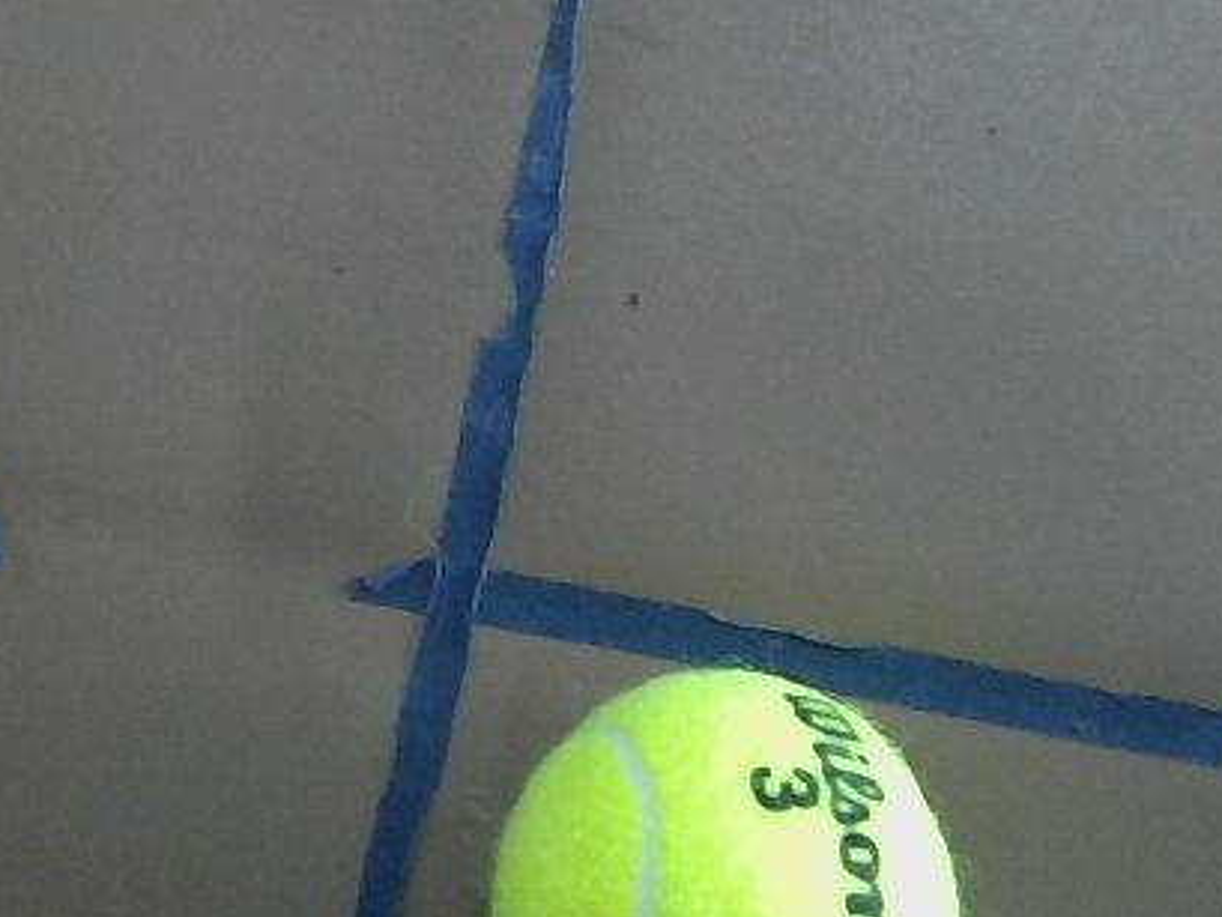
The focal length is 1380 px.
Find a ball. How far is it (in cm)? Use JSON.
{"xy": [727, 879], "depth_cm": 17.8}
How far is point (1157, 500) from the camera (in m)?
0.249
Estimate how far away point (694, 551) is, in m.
0.249
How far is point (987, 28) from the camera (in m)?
0.262
